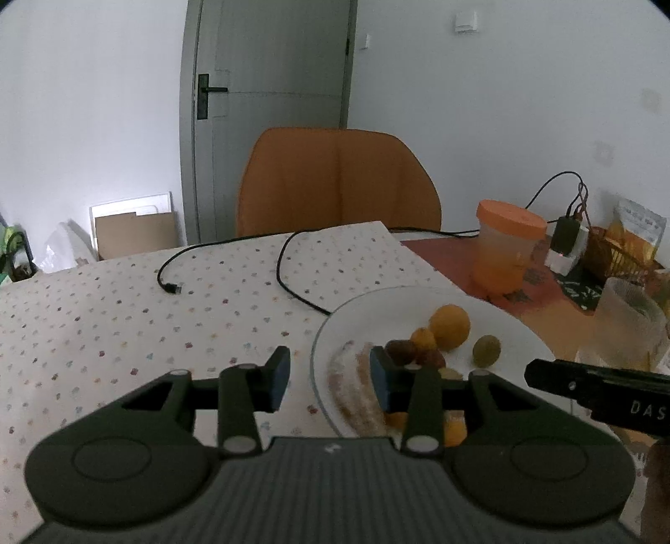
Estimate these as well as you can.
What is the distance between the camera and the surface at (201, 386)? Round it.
about 9 cm

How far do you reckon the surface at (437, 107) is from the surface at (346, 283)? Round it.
about 95 cm

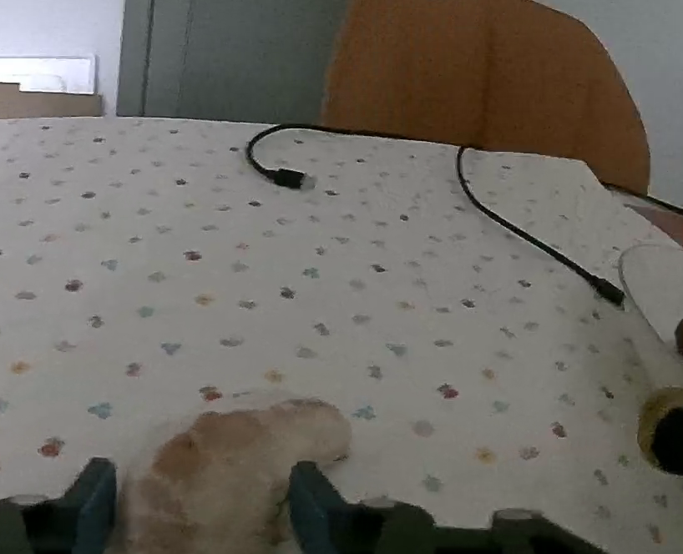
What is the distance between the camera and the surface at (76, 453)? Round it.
about 16 cm

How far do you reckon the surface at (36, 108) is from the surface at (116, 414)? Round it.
about 144 cm

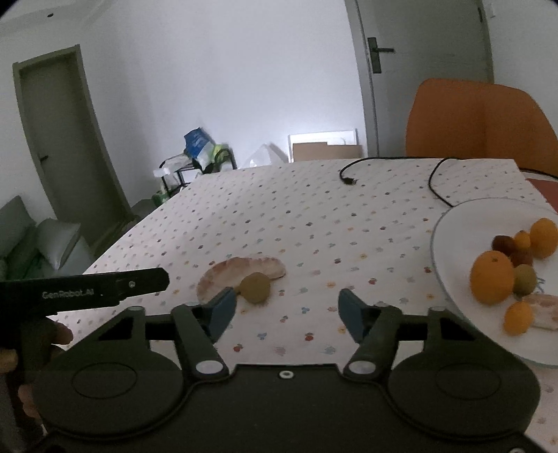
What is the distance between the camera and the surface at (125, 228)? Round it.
about 220 cm

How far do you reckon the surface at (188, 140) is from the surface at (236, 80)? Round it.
about 55 cm

